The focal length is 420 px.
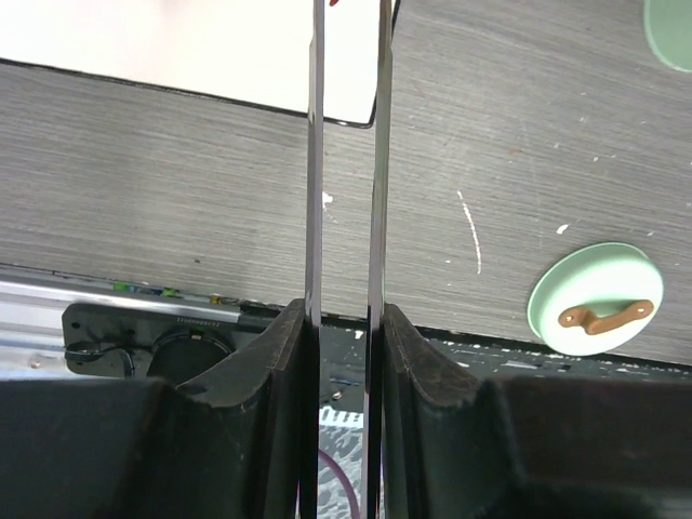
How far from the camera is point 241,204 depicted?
11.62 inches

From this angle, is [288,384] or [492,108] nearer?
[288,384]

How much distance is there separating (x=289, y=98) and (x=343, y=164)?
0.201ft

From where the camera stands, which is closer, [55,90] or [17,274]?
[55,90]

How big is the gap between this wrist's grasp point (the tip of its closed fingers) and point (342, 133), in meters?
0.161

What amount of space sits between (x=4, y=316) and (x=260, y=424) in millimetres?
362

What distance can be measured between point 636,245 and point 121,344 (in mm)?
430

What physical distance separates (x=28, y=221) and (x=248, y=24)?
0.202 meters

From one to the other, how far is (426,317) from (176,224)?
21.5 cm

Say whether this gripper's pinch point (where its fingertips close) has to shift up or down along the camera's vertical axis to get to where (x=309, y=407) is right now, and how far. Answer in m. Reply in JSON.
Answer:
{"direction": "down", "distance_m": 0.023}

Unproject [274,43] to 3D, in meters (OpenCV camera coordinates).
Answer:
(-0.039, -0.118, 0.229)

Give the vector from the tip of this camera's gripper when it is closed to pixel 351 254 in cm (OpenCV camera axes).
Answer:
(0.6, -2.2, 17.6)

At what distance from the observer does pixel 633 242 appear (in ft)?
1.138

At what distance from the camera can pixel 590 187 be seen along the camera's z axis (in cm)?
31.5

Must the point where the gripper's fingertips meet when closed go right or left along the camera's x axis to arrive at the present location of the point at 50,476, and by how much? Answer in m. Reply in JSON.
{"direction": "left", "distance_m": 0.019}

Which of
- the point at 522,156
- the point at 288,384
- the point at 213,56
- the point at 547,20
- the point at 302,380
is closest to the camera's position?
the point at 288,384

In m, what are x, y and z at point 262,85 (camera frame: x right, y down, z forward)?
(-0.048, -0.099, 0.239)

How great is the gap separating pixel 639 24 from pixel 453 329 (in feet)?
0.832

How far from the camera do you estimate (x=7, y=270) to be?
304 millimetres

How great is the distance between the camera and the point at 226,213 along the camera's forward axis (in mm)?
298

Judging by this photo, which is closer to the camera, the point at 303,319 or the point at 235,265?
the point at 303,319

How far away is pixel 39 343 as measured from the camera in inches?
13.31

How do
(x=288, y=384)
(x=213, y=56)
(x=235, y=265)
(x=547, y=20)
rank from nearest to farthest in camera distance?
(x=288, y=384) → (x=213, y=56) → (x=547, y=20) → (x=235, y=265)

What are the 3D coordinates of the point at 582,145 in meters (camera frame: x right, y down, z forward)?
(0.166, -0.082, 0.297)

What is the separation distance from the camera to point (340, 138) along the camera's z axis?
278 mm

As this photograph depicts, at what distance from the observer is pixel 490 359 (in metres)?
0.403

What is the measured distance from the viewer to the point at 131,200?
286 mm
